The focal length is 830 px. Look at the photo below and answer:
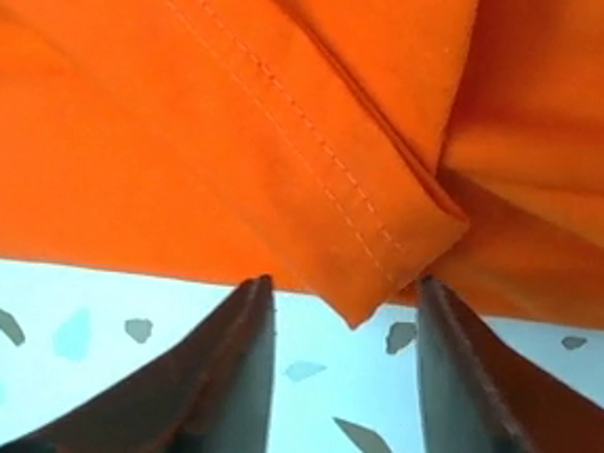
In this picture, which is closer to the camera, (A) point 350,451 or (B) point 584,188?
(B) point 584,188

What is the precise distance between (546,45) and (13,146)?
151mm

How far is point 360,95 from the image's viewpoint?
0.559 feet

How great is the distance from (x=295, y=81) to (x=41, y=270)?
0.114 m

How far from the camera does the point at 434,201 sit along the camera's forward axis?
0.167 meters

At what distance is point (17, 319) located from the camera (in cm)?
25.8

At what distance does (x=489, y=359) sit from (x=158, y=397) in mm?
40

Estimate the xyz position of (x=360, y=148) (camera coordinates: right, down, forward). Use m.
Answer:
(0.012, -0.016, 0.169)

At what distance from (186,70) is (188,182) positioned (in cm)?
3.8

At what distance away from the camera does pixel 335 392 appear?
0.209m

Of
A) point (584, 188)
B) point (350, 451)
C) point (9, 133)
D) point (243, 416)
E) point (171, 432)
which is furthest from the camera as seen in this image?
point (9, 133)

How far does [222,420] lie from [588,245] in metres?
0.099

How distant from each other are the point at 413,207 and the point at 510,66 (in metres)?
0.034

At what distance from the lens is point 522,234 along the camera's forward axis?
0.572ft

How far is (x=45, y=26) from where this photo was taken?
193mm

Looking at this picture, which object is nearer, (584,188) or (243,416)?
(243,416)

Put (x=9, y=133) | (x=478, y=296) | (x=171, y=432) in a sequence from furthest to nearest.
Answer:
1. (x=9, y=133)
2. (x=478, y=296)
3. (x=171, y=432)

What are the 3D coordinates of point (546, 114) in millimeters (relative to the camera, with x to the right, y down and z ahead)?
(49, -22, 162)

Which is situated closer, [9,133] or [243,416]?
[243,416]

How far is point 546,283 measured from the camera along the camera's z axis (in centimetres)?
17.4

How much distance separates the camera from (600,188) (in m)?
0.159

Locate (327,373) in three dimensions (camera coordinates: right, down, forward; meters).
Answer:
(0.007, 0.037, 0.209)

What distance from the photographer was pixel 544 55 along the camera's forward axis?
15.9 cm
